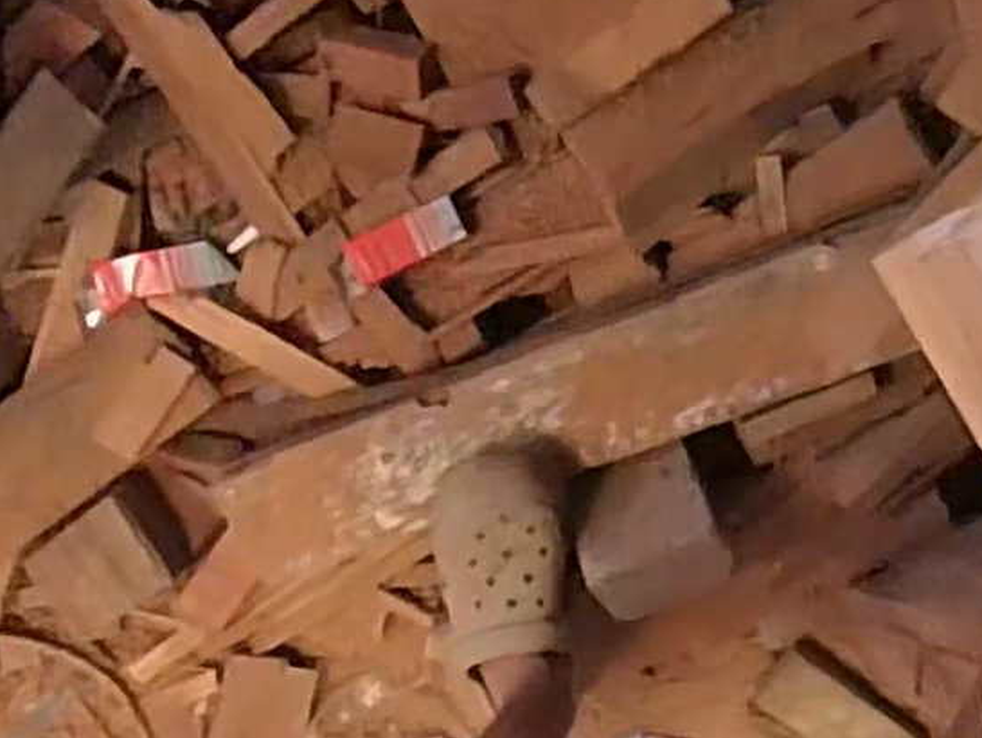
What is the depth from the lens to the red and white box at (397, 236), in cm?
102.7
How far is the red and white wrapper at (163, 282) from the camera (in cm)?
105.4
